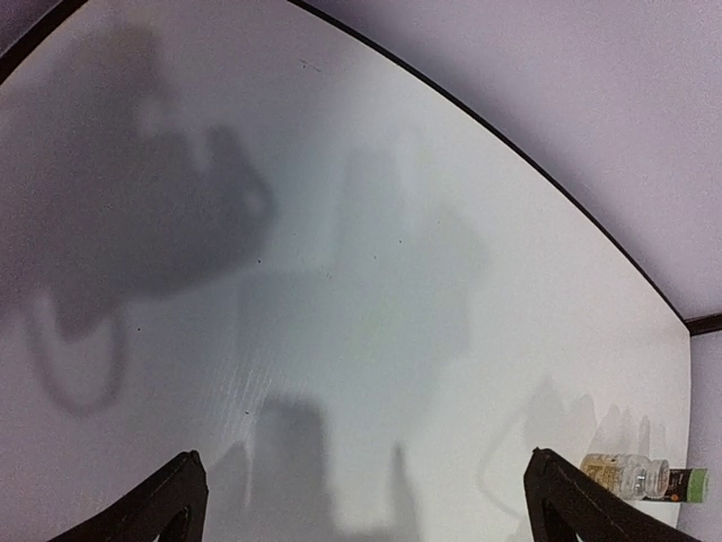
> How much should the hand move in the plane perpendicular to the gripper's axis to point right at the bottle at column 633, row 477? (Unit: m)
Right 0.272 m, down 0.207 m.
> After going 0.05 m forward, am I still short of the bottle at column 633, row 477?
Yes.
